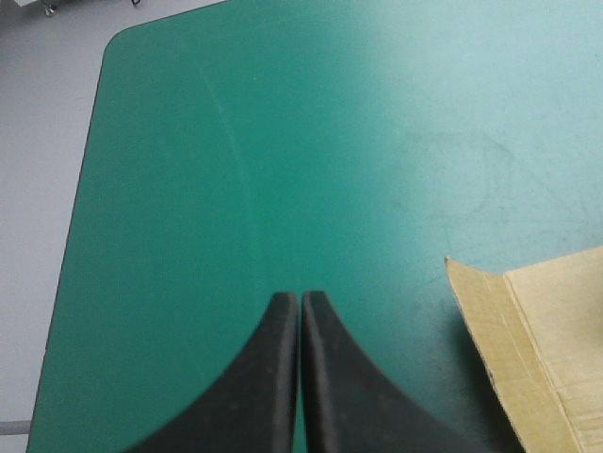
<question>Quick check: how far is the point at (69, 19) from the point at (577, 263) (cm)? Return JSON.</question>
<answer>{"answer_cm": 243.1}</answer>
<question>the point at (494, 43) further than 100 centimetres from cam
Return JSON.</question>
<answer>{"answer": false}</answer>
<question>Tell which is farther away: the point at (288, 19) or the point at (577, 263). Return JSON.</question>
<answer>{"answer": "point at (288, 19)"}</answer>
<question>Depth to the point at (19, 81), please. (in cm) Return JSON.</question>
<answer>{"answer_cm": 211.9}</answer>
